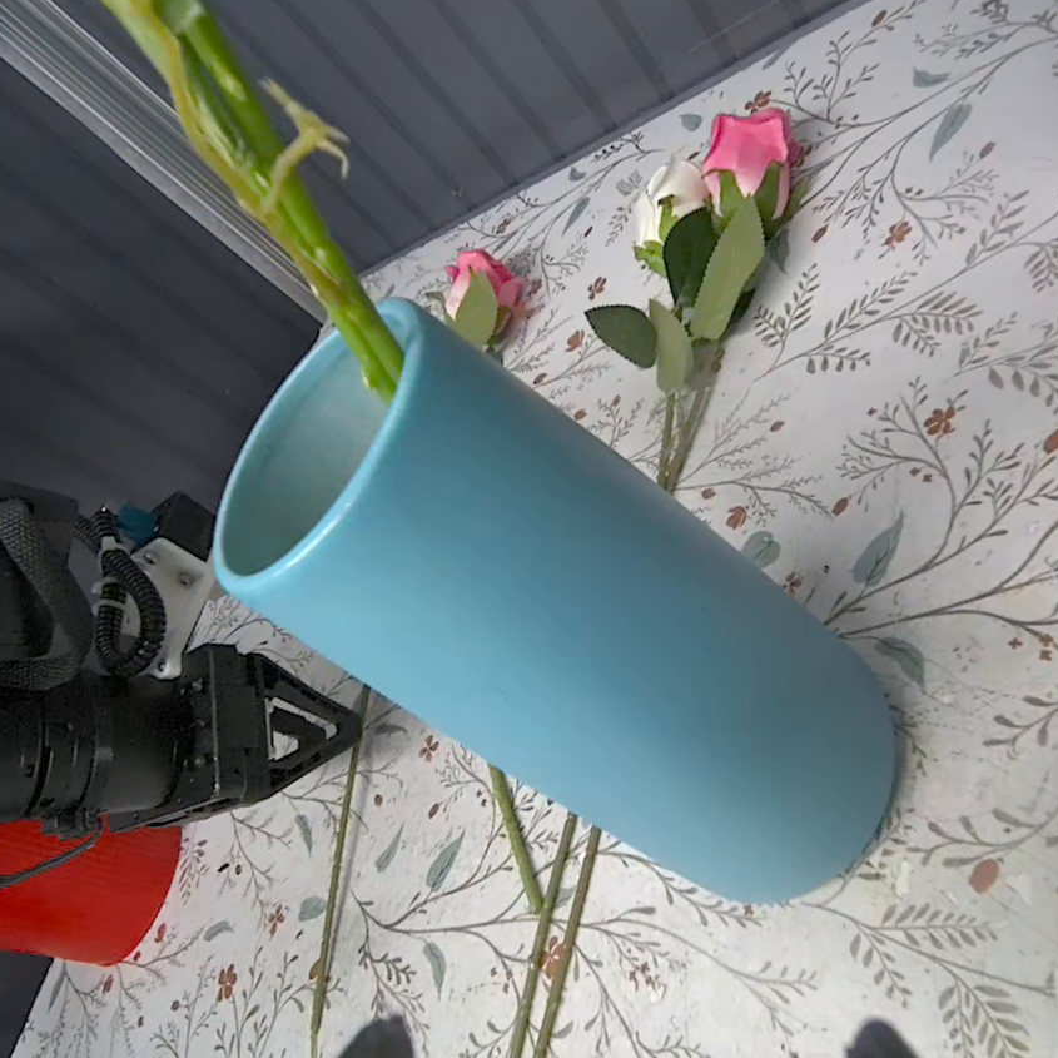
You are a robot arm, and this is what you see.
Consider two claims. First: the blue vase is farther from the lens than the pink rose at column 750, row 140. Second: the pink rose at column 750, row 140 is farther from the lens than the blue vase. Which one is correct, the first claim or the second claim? The second claim
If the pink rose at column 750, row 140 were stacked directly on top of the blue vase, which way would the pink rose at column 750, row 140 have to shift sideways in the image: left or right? Left
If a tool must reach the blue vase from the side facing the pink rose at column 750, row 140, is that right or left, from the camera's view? Right
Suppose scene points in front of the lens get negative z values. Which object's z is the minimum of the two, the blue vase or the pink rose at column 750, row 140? The pink rose
